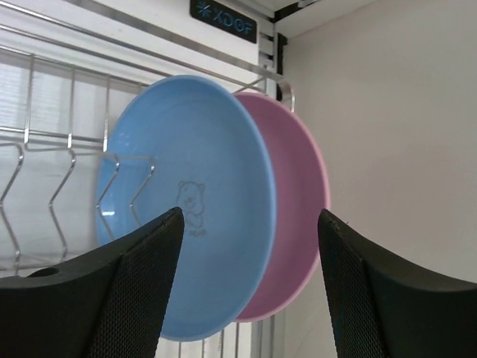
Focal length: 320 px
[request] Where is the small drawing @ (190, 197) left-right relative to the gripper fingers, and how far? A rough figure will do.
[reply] 5 cm left, more or less.
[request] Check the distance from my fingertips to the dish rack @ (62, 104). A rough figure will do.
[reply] Around 24 cm, I'd say.
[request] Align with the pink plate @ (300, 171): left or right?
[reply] The pink plate @ (300, 171)? right.
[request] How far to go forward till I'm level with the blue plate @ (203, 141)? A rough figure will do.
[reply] Still 10 cm.
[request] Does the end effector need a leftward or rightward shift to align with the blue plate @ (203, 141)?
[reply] Looks like left.
